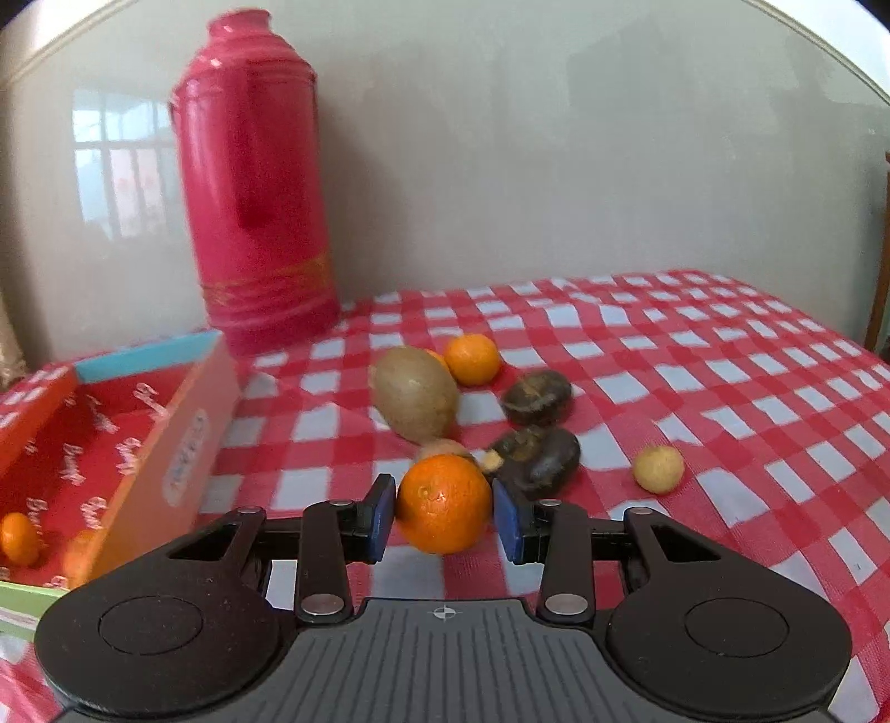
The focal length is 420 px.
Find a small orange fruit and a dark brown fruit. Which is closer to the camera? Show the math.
Small orange fruit: pixel (443, 503), depth ≈ 12.8 cm
Dark brown fruit: pixel (533, 457), depth ≈ 18.5 cm
Compare the depths: 12.8 < 18.5
Closer to the camera: small orange fruit
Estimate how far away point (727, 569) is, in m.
0.061
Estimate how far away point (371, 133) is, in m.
0.427
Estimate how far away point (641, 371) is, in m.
0.298
